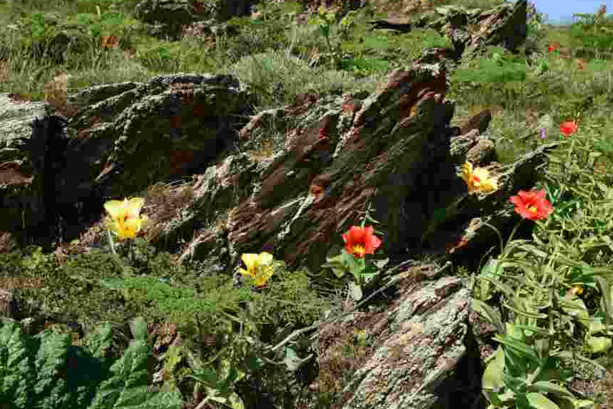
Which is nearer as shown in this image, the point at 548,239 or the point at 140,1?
the point at 548,239

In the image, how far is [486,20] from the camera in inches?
341

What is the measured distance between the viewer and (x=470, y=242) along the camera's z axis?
140 inches

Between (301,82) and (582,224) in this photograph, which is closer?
(582,224)

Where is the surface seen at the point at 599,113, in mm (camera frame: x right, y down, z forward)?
(3065, -949, 5239)

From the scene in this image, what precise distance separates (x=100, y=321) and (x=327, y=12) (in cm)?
519

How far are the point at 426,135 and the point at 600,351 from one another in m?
1.68

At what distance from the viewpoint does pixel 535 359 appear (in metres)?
2.50

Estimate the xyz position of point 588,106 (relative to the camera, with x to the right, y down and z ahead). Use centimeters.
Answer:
(319, -111, 565)

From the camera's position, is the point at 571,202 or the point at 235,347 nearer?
the point at 235,347

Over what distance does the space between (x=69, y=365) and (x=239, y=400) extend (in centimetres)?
80

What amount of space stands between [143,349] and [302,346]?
926 millimetres

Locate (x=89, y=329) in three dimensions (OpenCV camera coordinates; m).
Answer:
(-1.14, 0.66, 2.59)

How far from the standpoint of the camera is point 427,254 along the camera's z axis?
343cm

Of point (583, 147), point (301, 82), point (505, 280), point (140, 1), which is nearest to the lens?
point (505, 280)

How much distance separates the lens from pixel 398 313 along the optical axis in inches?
111

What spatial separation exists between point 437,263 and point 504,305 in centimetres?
58

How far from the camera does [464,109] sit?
5.54m

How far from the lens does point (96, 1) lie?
7726 millimetres

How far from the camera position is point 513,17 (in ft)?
28.8

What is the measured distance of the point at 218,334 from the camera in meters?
2.53

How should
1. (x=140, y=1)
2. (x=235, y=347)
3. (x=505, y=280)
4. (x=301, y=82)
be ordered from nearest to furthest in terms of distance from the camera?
(x=235, y=347), (x=505, y=280), (x=301, y=82), (x=140, y=1)

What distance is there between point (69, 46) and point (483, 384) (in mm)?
5071
